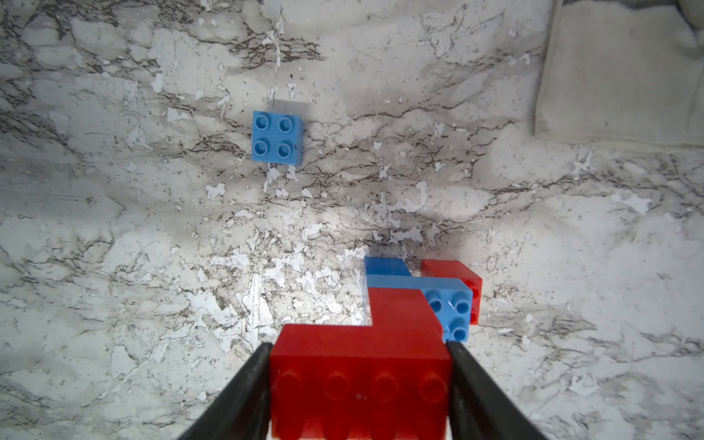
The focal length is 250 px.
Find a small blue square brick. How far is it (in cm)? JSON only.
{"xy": [277, 130], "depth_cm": 17.3}
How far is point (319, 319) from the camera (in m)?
0.211
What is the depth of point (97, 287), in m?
0.207
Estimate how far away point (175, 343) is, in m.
0.214
